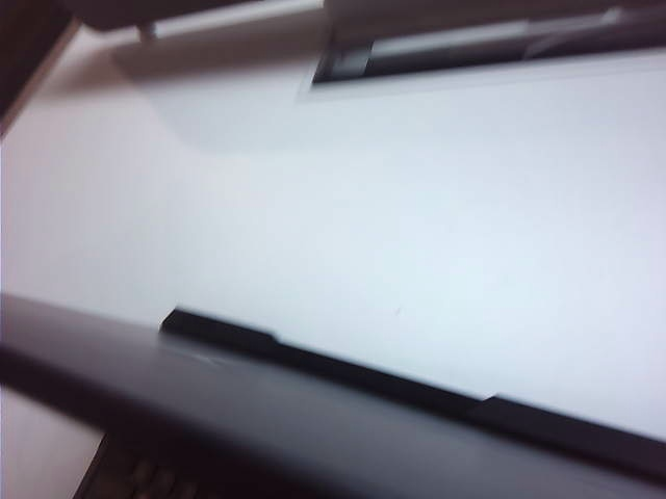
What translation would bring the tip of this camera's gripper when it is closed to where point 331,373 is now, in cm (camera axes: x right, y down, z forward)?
(0.4, 5.2, 23.8)

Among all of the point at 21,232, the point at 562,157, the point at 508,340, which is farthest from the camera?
the point at 21,232

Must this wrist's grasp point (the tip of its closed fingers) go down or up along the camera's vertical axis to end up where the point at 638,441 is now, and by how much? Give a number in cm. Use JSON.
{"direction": "down", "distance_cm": 6.5}

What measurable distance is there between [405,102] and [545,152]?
144 millimetres

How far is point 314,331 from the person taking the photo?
35.8 centimetres

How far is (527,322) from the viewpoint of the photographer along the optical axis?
0.305 meters

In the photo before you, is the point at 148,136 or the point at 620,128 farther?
the point at 148,136

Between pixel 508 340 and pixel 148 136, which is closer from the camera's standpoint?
pixel 508 340

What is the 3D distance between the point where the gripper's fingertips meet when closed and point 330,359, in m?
0.249

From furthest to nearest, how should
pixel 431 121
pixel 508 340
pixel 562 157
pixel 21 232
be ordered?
pixel 21 232, pixel 431 121, pixel 562 157, pixel 508 340

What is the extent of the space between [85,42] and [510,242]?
810mm

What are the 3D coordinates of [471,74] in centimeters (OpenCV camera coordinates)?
(12.2, -16.0, 43.7)

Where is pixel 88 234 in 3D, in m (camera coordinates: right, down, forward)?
(-0.276, -0.015, 0.525)

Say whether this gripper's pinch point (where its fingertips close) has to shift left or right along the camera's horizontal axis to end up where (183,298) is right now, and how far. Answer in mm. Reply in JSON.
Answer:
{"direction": "left", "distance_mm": 130}

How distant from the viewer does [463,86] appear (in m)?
0.433

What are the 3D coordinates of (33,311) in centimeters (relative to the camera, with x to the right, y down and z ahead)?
(-31.4, 6.5, 48.9)

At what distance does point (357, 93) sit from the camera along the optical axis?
1.587 feet

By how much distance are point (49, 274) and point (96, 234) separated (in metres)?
0.064

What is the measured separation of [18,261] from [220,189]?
0.874ft

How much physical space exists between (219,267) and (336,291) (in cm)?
12.3

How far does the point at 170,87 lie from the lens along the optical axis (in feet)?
2.057

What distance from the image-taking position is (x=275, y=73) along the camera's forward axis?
55.5 centimetres

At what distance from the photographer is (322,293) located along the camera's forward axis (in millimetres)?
373

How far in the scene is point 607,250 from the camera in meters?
0.311

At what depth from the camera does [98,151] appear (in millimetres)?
609

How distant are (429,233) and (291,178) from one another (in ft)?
0.511
